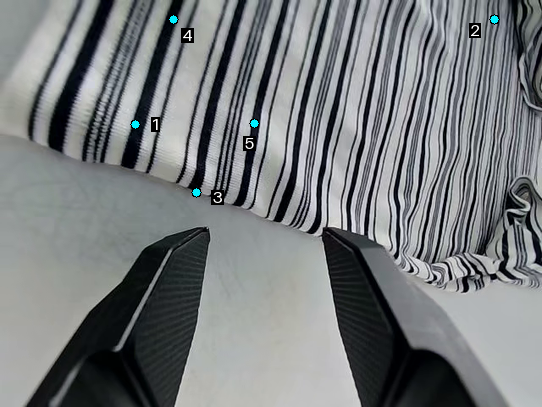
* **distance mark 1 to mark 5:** 4.7 cm
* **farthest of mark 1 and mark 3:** Mark 3
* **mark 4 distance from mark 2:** 29.5 cm
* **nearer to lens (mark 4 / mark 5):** Mark 4
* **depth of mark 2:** 22.6 cm
